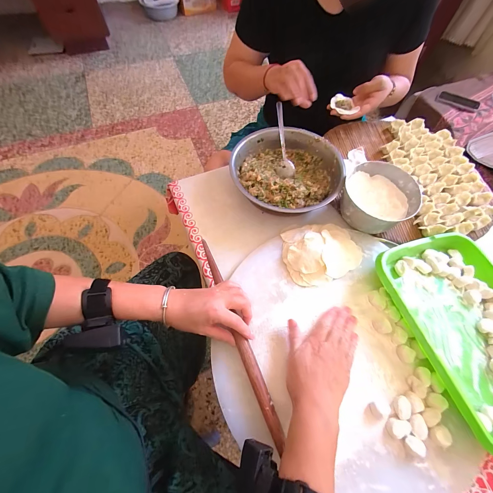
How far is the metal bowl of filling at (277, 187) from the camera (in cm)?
55.4
